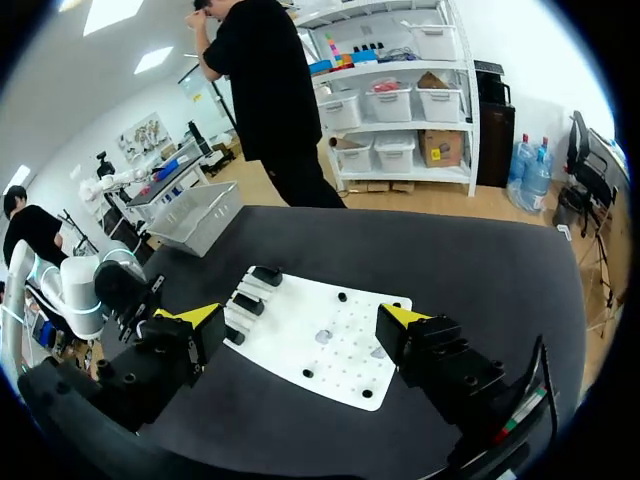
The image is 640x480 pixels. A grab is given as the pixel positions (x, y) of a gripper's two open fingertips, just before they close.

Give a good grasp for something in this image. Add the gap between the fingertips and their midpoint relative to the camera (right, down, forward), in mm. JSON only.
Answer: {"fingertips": [[261, 291], [275, 266]], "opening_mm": 53, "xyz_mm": [-68, 79, 360]}

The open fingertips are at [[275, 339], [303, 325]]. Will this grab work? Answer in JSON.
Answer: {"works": false, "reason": "misses"}

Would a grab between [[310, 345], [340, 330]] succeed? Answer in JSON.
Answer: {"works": true}

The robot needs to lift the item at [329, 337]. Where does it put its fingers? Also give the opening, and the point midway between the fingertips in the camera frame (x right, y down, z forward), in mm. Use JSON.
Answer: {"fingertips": [[307, 331], [343, 348]], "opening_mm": 57, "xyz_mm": [22, 139, 251]}

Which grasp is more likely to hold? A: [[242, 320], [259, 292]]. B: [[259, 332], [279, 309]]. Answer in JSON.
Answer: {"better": "A", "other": "slips"}

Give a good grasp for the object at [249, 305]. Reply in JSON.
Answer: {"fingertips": [[246, 317], [258, 296]]}

